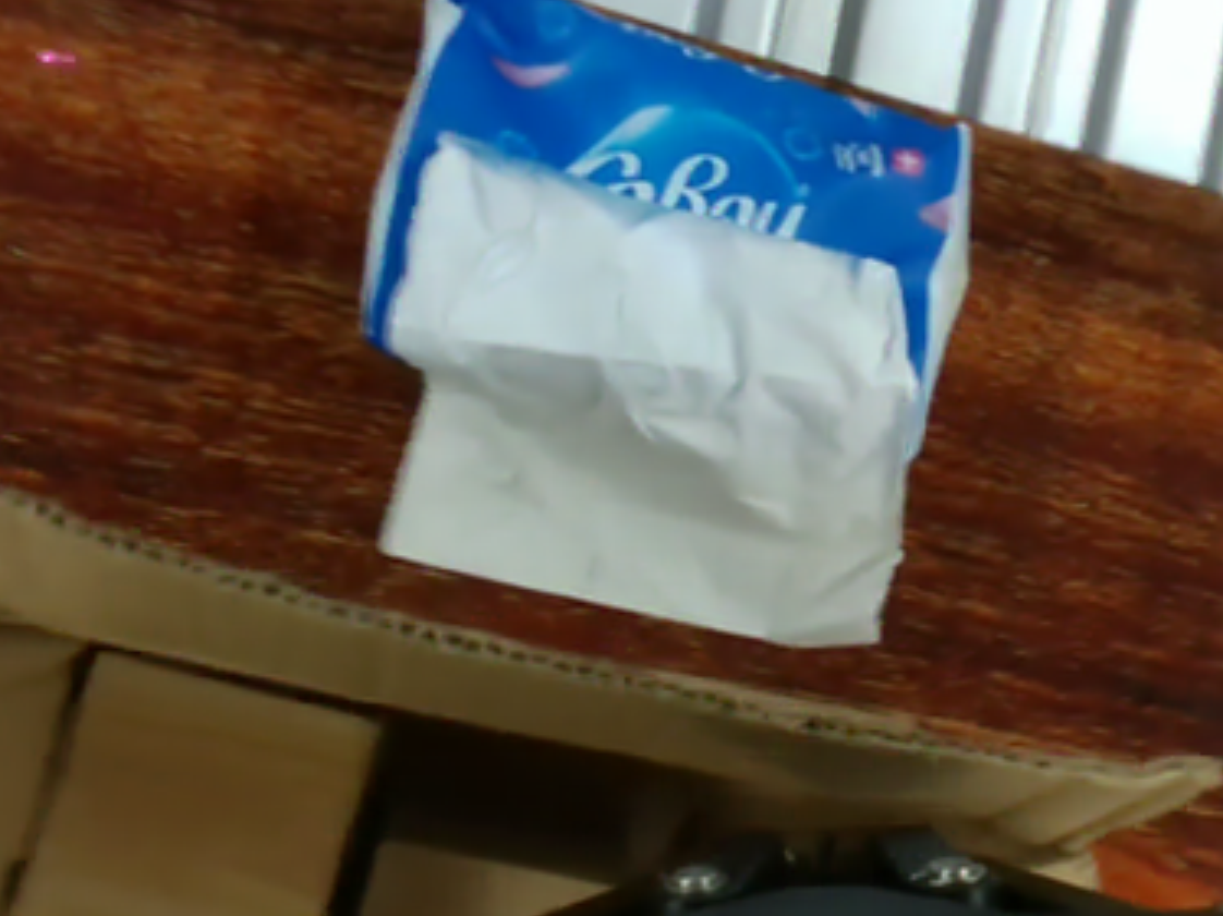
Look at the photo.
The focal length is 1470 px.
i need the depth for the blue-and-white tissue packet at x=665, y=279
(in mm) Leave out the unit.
365
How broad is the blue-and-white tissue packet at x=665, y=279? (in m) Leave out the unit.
0.141
